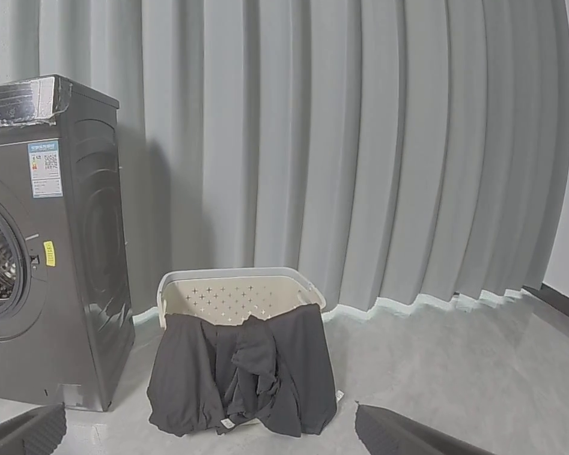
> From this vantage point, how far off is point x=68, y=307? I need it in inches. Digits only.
21.9
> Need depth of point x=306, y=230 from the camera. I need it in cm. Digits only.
127.7
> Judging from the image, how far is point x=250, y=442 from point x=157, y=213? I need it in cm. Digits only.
83.5
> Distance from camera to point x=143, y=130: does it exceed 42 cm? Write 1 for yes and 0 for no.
1
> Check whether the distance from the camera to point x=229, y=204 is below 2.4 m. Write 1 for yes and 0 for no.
1
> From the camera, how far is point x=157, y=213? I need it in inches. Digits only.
43.3
